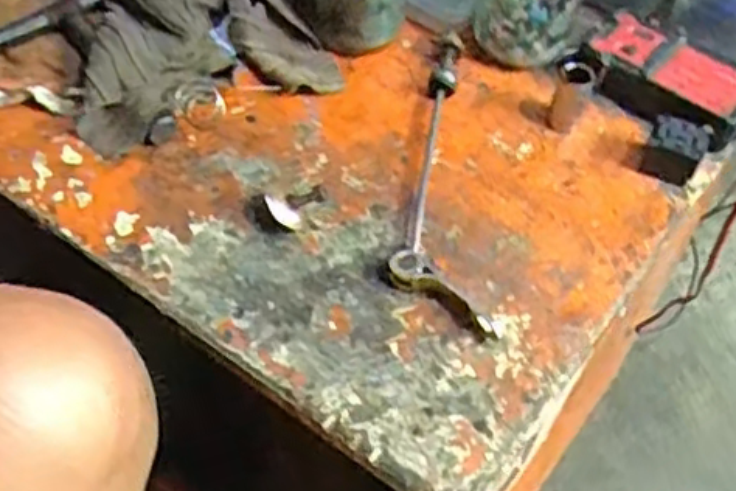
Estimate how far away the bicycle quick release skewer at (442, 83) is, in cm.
51.5
